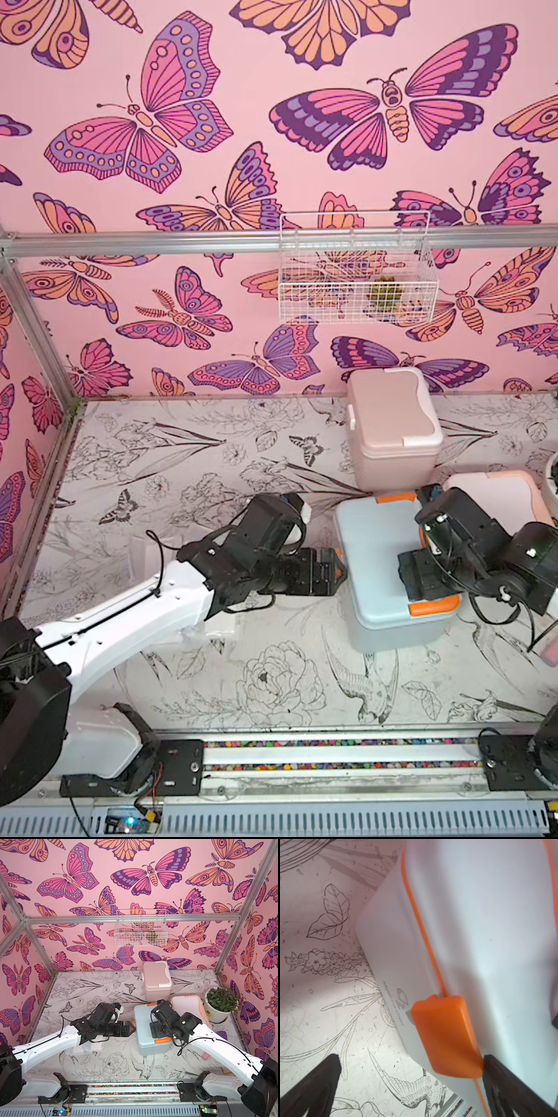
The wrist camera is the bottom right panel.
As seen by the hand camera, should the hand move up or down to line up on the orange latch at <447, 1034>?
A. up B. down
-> A.
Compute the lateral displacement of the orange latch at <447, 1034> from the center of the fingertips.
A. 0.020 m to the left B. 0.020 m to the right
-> B.
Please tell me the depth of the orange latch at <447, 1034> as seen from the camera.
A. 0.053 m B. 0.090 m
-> B.
